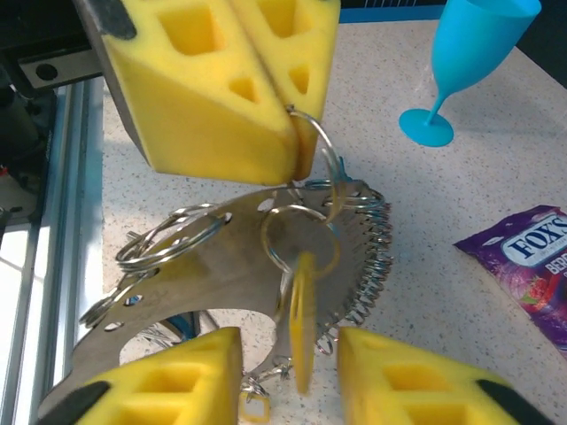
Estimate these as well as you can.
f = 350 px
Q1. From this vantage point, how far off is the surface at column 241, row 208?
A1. 78 millimeters

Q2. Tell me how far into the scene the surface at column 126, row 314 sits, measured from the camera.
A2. 85 millimeters

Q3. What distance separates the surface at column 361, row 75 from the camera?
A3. 527 millimeters

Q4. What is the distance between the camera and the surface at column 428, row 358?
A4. 72 millimeters

